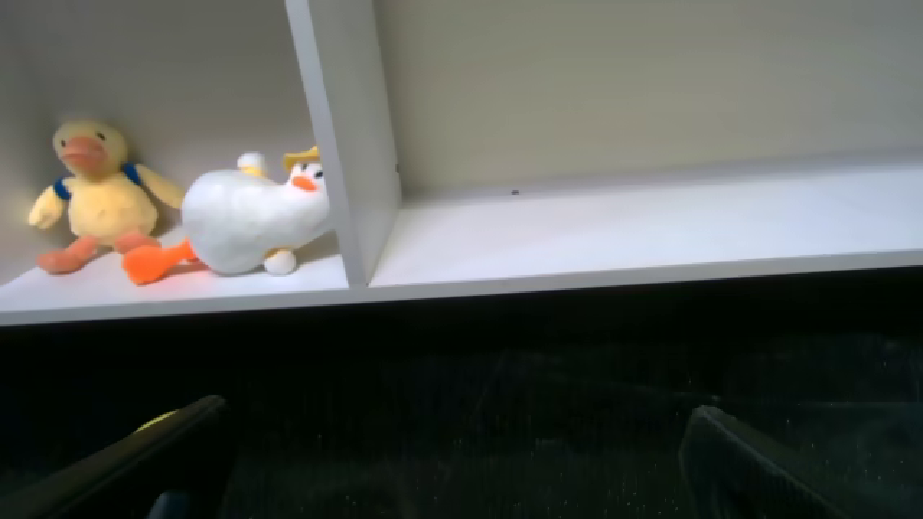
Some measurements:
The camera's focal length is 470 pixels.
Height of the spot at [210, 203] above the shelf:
57 millimeters
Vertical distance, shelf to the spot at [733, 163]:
0 millimeters
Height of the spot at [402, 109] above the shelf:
80 millimeters
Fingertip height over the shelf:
85 millimeters
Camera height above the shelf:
159 millimeters
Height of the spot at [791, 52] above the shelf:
98 millimeters
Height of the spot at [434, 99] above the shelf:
87 millimeters
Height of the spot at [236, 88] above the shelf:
116 millimeters
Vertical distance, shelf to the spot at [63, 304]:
0 millimeters
